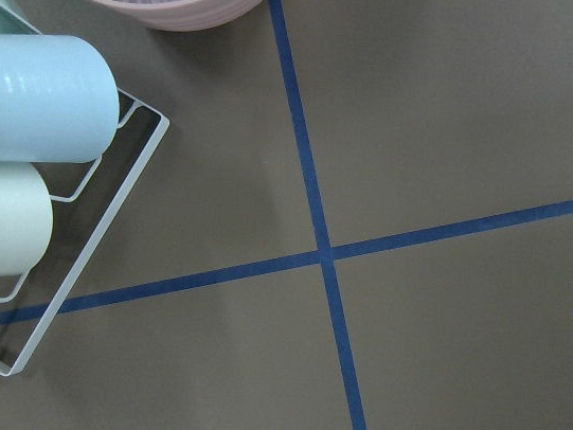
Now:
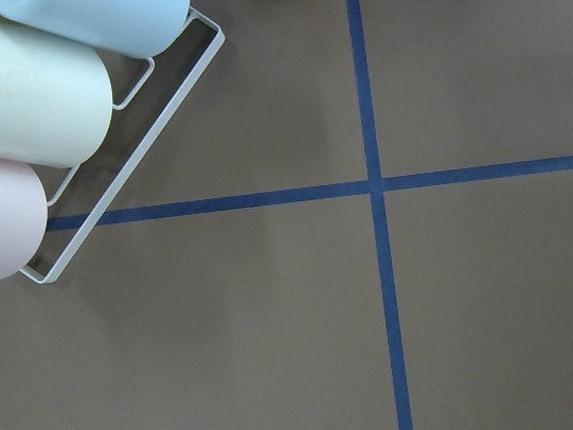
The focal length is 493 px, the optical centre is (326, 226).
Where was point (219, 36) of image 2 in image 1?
[163, 121]
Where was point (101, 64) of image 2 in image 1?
[38, 177]
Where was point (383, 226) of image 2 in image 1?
[336, 294]
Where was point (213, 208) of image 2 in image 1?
[169, 288]
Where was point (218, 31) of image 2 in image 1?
[162, 116]
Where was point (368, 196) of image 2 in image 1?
[318, 266]
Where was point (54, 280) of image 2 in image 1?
[20, 370]
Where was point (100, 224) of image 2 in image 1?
[61, 312]
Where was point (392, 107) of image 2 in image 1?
[336, 177]
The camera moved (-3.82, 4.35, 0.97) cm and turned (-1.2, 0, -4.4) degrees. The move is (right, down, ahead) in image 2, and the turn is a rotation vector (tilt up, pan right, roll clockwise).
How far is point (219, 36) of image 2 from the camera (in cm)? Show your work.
In image 1: (163, 121)
Lens distortion: small
Corrected for the turn = (163, 121) rotated by (1.2, 0, 4.4) degrees = (171, 98)
Parallax in y = 98 - 36 = 62 px
Pixels from centre = 98 - 226 = -128 px
Depth = (focal length * move down - pixels from centre * move ahead) / parallax = (493 * 4.35 - (-128) * 0.97) / 62 = (2144.55 - (-124.16)) / 62 = 2268.71 / 62 = 36.6 cm
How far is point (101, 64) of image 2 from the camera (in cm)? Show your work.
In image 1: (38, 177)
Lens distortion: small
Corrected for the turn = (38, 177) rotated by (1.2, 0, 4.4) degrees = (42, 145)
Parallax in y = 145 - 64 = 81 px
Pixels from centre = 145 - 226 = -81 px
Depth = (focal length * move down - pixels from centre * move ahead) / parallax = (493 * 4.35 - (-81) * 0.97) / 81 = (2144.55 - (-78.57)) / 81 = 2223.12 / 81 = 27.4 cm
